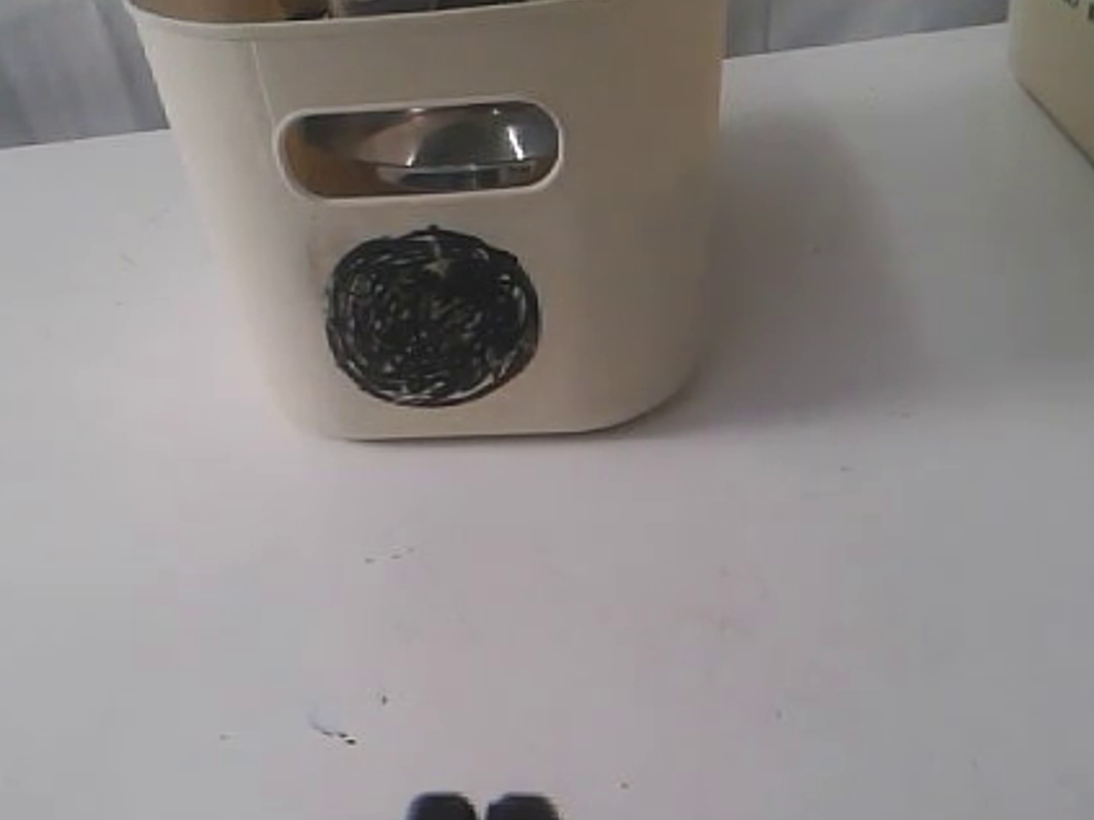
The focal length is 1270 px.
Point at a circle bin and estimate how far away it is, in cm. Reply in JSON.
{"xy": [453, 203], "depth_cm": 36.2}
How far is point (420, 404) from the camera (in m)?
0.415
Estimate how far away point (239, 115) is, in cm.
35.2
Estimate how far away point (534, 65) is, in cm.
33.1
